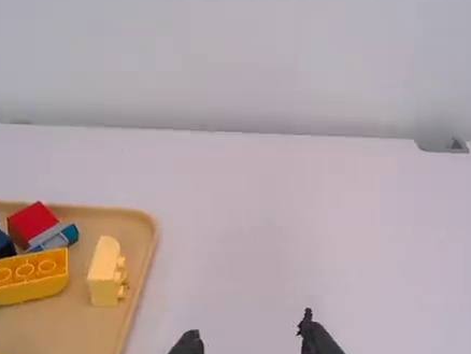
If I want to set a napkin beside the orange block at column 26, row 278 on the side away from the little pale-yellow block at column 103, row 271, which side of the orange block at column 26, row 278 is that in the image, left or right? Left.
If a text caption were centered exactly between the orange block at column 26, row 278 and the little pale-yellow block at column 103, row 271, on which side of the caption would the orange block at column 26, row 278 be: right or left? Left.
